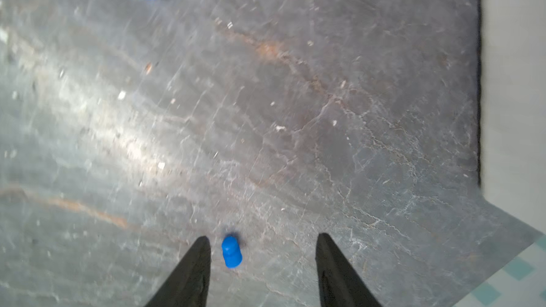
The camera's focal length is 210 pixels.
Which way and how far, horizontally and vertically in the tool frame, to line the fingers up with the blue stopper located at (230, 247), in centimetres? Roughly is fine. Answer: left by 3, then down by 7
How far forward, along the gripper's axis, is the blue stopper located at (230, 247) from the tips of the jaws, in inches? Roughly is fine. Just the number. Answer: 2
